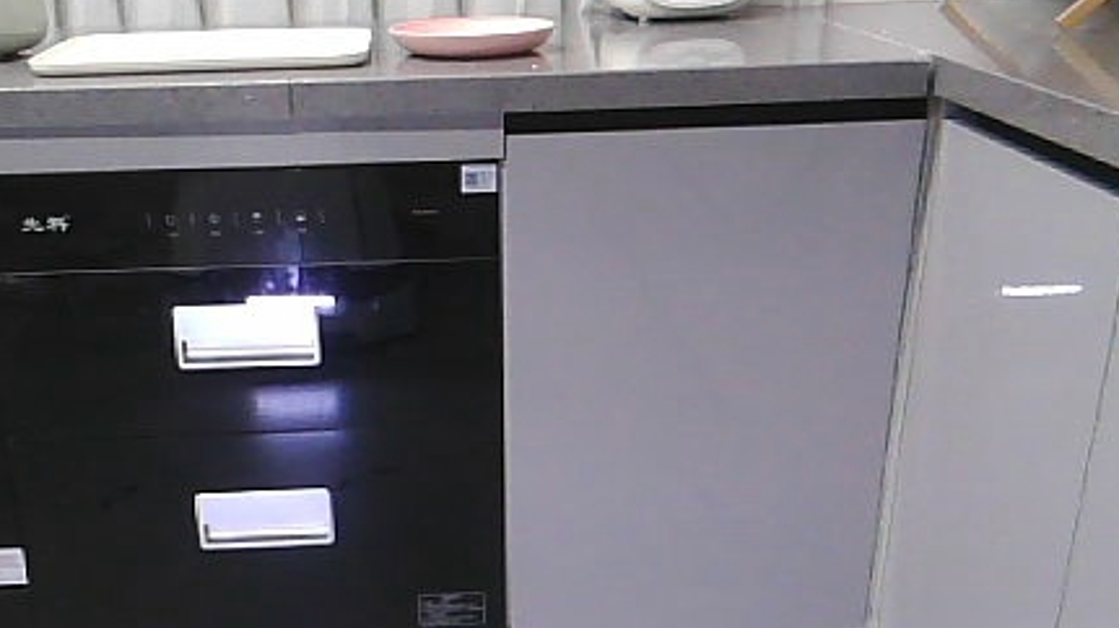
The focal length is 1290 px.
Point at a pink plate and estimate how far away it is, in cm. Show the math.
Position in the image: (489, 35)
Edge pixels: (399, 41), (549, 34)
Span in pixels = √((549 − 399)² + (41 − 34)²) = 150 px
Physical span ≈ 17.2 cm
Distance from the camera = focal length × physical span ÷ span in pixels = 1290 × 17.2 ÷ 150 = 147.9 cm
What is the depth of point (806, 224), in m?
1.440
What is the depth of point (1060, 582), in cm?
115.0
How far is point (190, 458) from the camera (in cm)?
153.9
